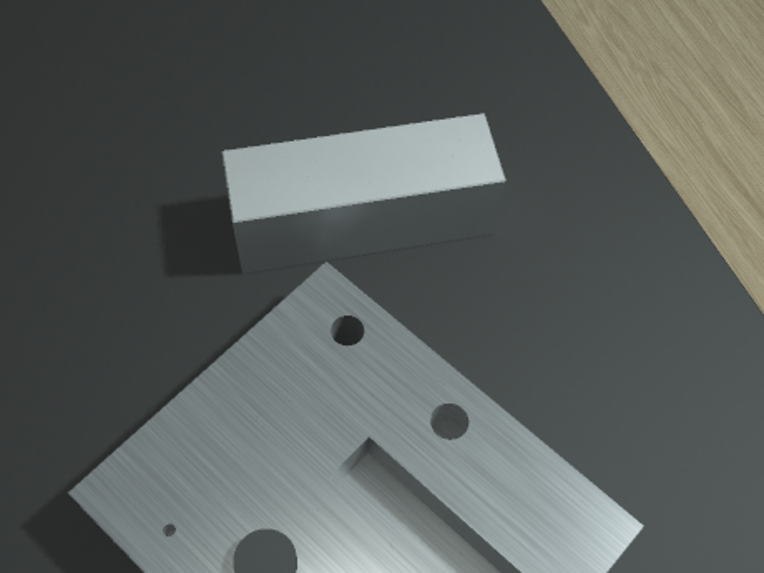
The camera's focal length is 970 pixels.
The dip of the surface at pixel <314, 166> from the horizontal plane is 0°.
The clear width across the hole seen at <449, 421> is 2 cm.
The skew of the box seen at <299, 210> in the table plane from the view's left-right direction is 11°.
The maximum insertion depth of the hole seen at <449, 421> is 2 cm.
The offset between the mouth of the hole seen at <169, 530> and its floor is 1 cm.
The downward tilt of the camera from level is 61°.
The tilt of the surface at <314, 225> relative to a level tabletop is 90°.
